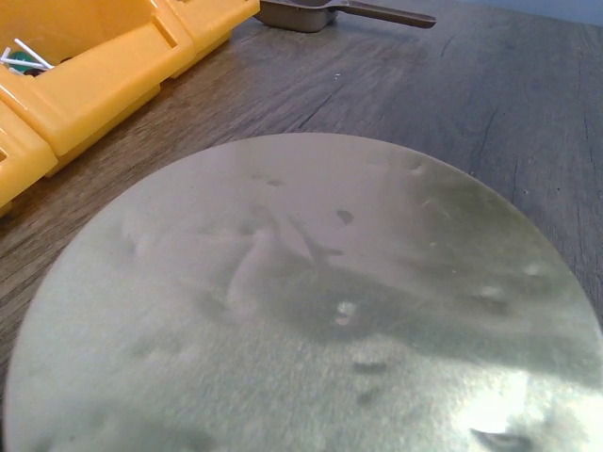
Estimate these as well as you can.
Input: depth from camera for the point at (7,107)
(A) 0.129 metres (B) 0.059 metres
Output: A
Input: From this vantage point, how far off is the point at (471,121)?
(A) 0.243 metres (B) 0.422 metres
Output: A
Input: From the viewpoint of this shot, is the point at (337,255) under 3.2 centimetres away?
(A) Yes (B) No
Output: B
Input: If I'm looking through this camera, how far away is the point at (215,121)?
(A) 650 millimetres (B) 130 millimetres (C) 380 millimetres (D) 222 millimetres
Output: D
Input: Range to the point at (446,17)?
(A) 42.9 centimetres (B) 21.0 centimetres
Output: A
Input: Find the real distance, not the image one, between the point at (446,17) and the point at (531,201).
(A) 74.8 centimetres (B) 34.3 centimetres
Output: B
